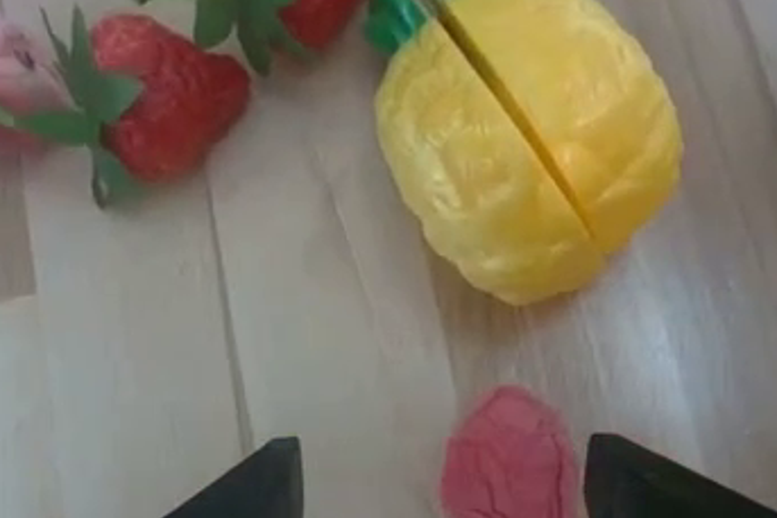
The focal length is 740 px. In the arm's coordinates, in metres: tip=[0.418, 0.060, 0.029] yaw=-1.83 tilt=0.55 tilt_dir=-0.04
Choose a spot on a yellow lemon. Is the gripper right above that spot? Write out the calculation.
Yellow lemon: at (533, 132)
Going straight down, the gripper lands at: (453, 463)
Offset right in the image ≈ 0.015 m
Offset up in the image ≈ 0.050 m
Image right, in the arm's axes = (cos(yaw), sin(yaw)) = (cos(-1.83), sin(-1.83)) = (-0.256, -0.967)
Image up, in the arm's axes = (-sin(yaw), cos(yaw)) = (0.967, -0.256)
Move = offset right × image right + offset up × image up = 0.015 × (-0.256, -0.967) + 0.050 × (0.967, -0.256) = (0.045, -0.027) m
Goal = tip + move = (0.418, 0.060) + (0.045, -0.027) = (0.463, 0.033) m
Length of the move = √(0.045² + (-0.027)²) = 0.052 m
Lined up (within 0.02 m)? 0.052 ≥ 0.02, so no
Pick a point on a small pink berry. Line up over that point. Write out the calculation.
Small pink berry: at (508, 469)
Going straight down, the gripper lands at: (453, 463)
Offset right in the image ≈ 0.009 m
Offset up in the image ≈ -0.001 m
Image right, in the arm's axes = (cos(yaw), sin(yaw)) = (cos(-1.83), sin(-1.83)) = (-0.256, -0.967)
Image up, in the arm's axes = (-sin(yaw), cos(yaw)) = (0.967, -0.256)
Move = offset right × image right + offset up × image up = 0.009 × (-0.256, -0.967) + (-0.001) × (0.967, -0.256) = (-0.003, -0.008) m
Goal = tip + move = (0.418, 0.060) + (-0.003, -0.008) = (0.415, 0.052) m
Length of the move = √((-0.003)² + (-0.008)²) = 0.009 m
Lined up to begin with (within 0.02 m)? 0.009 < 0.02, so yes
